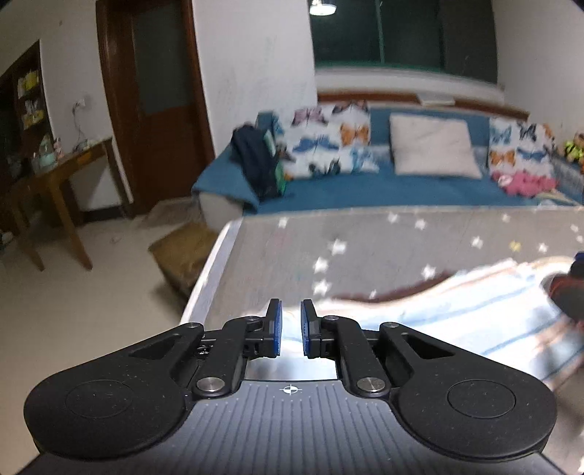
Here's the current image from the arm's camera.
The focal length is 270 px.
**Question:** I want to know how far the brown door at pixel (153, 91) is from the camera. Answer in m.
**Answer:** 1.86

**Question:** i need the depth for the grey star-patterned table cover at pixel (365, 234)
Answer in m.
**Answer:** 0.44

**Question:** How far back from the lens is the dark backpack at pixel (255, 160), in m?
**Answer:** 1.20

**Question:** Distance from camera: which is greater, the surface at (158, 217) or the surface at (118, 281)?
**Answer:** surface at (158, 217)

**Question:** Is it more than 0.88 m from the camera to the wooden side table at pixel (61, 175)?
**Answer:** yep

